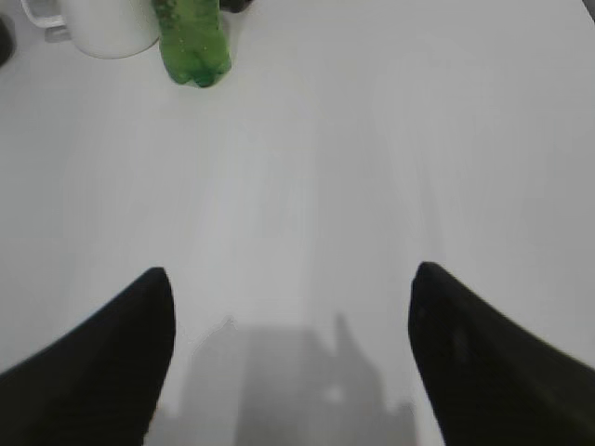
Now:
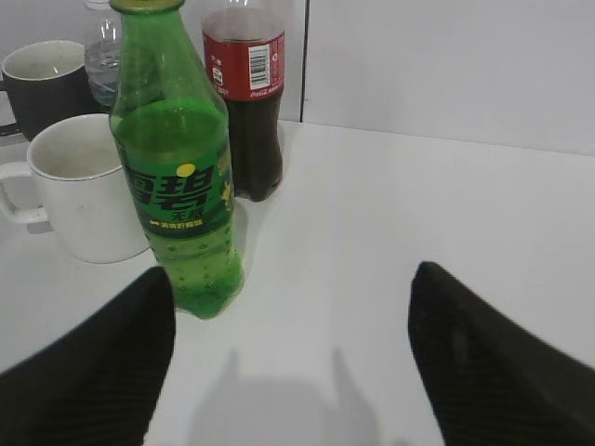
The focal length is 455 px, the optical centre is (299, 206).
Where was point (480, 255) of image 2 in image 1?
[423, 37]
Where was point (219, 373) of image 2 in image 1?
[222, 118]
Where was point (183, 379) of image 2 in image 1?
[195, 123]
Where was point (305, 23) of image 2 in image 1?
out of view
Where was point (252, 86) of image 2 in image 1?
out of view
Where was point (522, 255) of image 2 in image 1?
[456, 35]
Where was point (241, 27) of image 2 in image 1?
out of view
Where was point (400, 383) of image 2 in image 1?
[358, 115]
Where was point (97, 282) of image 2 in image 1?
[114, 70]
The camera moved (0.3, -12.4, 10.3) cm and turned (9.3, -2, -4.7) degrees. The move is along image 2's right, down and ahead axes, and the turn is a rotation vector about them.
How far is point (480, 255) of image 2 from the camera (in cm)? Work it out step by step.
Match in image 1: (423, 37)
Lens distortion: small
Without the rotation = (423, 37) rotated by (-9.3, 2, 4.7) degrees = (445, 126)
Parallax in y = 126 - 255 = -129 px
Pixels from centre = 126 - 206 = -80 px
Depth = (focal length * move down - pixels from centre * move ahead) / parallax = (455 * (-12.4) - (-80) * 10.3) / (-129) = (-5642 - (-824)) / (-129) = -4818 / (-129) = 37.3 cm
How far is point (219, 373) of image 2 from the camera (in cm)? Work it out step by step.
Match in image 1: (222, 118)
Lens distortion: small
Without the rotation = (222, 118) rotated by (-9.3, 2, 4.7) degrees = (244, 188)
Parallax in y = 188 - 373 = -185 px
Pixels from centre = 188 - 206 = -18 px
Depth = (focal length * move down - pixels from centre * move ahead) / parallax = (455 * (-12.4) - (-18) * 10.3) / (-185) = (-5642 - (-185.4)) / (-185) = -5456.6 / (-185) = 29.5 cm
